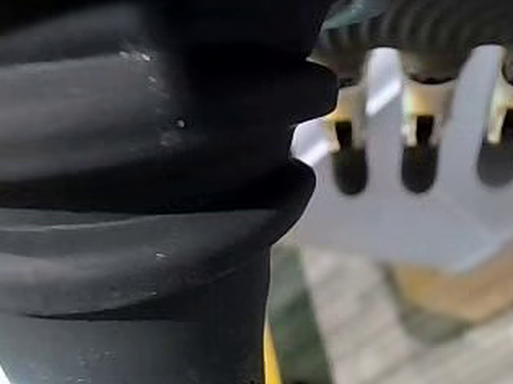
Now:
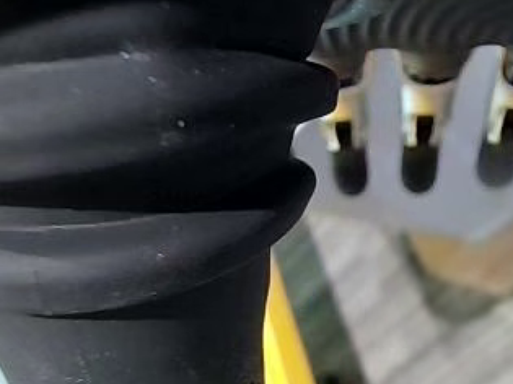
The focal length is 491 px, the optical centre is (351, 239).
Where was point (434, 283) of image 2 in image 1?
[409, 304]
